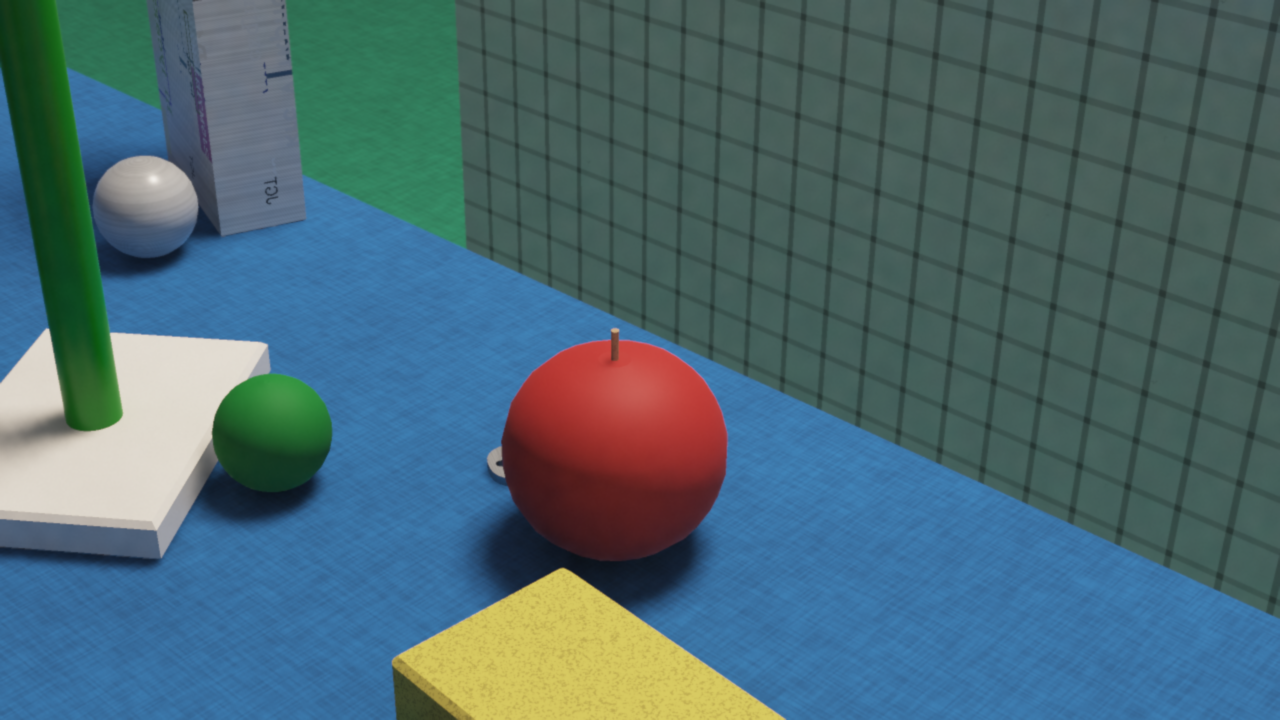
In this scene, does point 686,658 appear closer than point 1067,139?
Yes

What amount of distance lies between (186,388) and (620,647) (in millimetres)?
228

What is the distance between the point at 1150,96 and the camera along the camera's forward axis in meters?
0.853

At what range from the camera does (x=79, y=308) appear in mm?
576

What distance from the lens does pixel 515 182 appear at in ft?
3.969

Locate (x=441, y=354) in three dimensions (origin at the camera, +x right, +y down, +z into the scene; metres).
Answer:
(-0.077, -0.002, 0.676)

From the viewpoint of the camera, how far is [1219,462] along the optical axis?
0.903m

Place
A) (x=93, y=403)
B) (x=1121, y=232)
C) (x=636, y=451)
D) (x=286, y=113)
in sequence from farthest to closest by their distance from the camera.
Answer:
(x=1121, y=232) > (x=286, y=113) > (x=93, y=403) > (x=636, y=451)

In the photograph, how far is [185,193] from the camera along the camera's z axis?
0.730 meters

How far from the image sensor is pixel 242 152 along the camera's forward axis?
74.9 centimetres

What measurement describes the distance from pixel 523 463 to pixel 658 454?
0.043 m

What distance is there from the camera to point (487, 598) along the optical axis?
54.5 centimetres

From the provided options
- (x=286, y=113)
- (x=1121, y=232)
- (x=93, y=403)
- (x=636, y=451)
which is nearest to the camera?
(x=636, y=451)

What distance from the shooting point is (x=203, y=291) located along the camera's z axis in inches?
28.32

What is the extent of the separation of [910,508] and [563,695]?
0.178 meters

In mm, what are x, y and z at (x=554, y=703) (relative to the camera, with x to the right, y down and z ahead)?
(-22, 89, 453)

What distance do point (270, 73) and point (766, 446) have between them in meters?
0.277

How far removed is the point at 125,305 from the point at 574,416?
0.264 metres

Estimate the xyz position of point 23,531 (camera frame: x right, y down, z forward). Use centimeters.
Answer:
(-19.7, 5.5, 55.9)

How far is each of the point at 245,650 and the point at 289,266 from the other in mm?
253

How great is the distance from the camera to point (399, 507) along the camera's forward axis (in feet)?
1.927

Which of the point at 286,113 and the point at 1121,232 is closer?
the point at 286,113

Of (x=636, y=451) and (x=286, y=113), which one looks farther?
(x=286, y=113)
